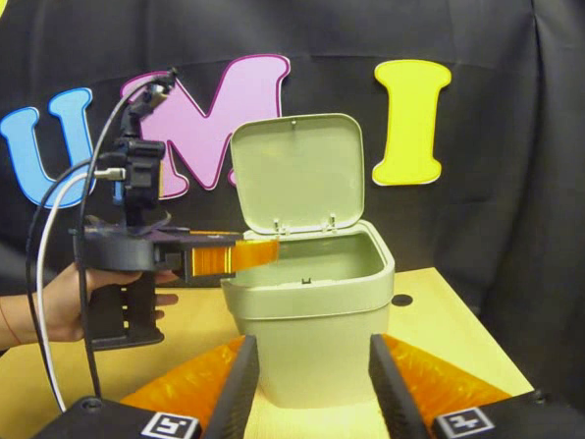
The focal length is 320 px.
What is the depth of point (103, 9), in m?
0.456
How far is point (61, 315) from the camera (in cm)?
18.4
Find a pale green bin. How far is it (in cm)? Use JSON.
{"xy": [310, 301], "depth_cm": 31.0}
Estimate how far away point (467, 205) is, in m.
0.692
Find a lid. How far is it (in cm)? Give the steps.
Location: (296, 153)
Edges: (235, 178), (363, 169)
Apparent span = √((363 - 235)² + (178 - 169)²) = 128 px
Physical span ≈ 19.0 cm
Depth = focal length × physical span / apparent span = 320 × 19.0 / 128 = 47.5 cm
